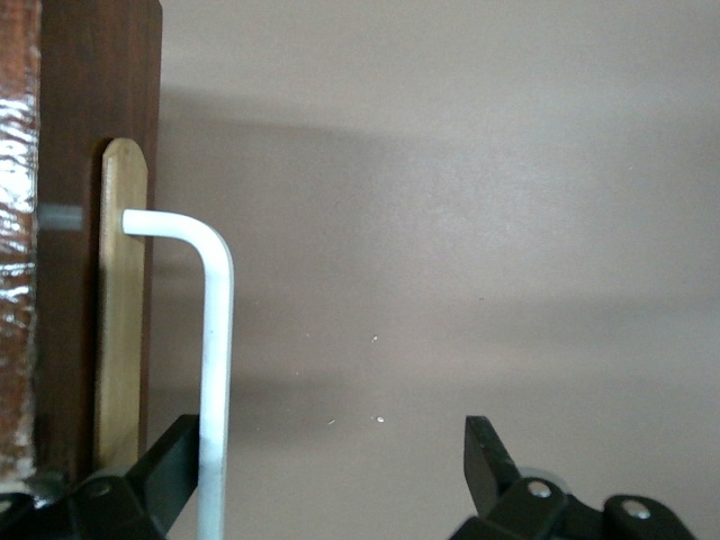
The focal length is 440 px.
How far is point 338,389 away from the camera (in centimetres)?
28.7

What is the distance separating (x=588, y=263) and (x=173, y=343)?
0.920 ft

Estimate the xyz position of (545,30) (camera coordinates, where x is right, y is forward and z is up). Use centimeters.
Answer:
(12.0, 28.6, 16.1)

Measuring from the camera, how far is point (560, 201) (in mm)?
293

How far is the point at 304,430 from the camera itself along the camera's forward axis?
0.286 metres

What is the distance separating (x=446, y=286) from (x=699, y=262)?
0.604 feet

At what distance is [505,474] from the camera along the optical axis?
115 mm

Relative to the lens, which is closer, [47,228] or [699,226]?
[47,228]

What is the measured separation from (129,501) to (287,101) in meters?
0.237

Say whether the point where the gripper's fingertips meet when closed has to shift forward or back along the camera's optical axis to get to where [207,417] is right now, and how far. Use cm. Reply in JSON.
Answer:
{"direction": "back", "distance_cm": 3.5}

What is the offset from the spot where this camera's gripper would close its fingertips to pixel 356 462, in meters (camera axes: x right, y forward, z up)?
(0.005, 0.127, -0.064)

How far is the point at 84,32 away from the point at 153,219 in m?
0.053

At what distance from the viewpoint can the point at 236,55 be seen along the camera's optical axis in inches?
10.56

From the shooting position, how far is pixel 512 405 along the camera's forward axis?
29.9 centimetres

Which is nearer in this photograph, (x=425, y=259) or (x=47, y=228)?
(x=47, y=228)

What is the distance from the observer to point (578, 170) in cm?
29.3

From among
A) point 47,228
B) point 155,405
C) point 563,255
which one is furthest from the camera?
point 563,255

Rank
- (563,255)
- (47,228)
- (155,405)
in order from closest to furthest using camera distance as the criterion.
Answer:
1. (47,228)
2. (155,405)
3. (563,255)

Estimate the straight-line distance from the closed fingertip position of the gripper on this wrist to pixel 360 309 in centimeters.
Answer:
12.7

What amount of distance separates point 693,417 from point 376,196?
27.8 centimetres

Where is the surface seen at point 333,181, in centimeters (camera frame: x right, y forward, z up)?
(-1.9, 27.9, 5.9)

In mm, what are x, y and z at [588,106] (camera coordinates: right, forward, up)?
(152, 291, 114)

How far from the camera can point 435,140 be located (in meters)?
0.283

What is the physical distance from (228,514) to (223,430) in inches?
7.64

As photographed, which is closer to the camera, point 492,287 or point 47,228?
point 47,228

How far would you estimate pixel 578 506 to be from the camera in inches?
4.12

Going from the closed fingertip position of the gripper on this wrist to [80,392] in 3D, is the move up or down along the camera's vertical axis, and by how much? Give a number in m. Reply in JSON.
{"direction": "up", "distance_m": 0.029}
